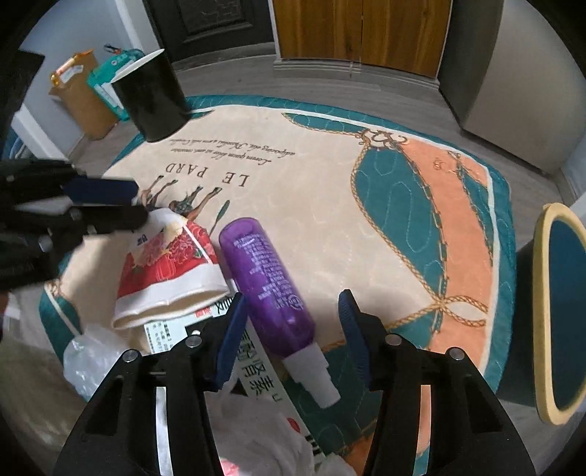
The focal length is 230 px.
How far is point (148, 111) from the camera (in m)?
0.20
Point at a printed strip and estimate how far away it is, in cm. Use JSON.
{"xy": [263, 381], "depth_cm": 10.3}
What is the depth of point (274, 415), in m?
0.09
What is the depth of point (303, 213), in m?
0.17
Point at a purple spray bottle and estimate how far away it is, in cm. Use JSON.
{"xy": [271, 286], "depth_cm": 12.2}
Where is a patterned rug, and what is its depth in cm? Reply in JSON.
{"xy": [329, 183], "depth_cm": 18.4}
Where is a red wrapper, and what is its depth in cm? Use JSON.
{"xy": [164, 271], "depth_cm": 12.1}
